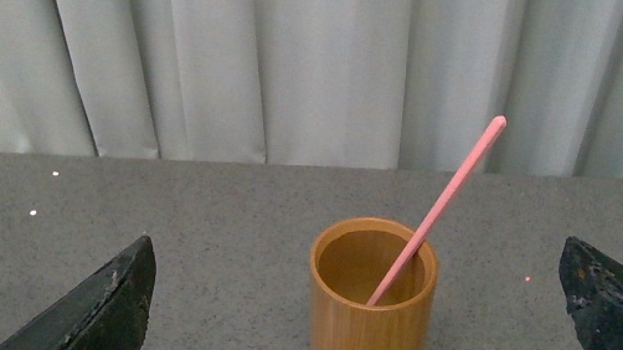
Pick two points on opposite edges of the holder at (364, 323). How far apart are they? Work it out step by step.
True size ≈ 7.3 cm
Edge pixels: (312, 323), (427, 323)
Size in the image = 427 − 312 = 115 px
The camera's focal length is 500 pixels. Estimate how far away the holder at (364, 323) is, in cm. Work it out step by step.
Distance from the camera = focal length × true size / size in the image = 500 × 7.3 / 115 = 31.7 cm
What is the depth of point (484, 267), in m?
0.484
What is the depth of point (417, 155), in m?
0.667
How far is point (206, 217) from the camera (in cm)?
54.8
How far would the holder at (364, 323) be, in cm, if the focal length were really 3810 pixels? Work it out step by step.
Distance from the camera = focal length × true size / size in the image = 3810 × 7.3 / 115 = 241.9 cm
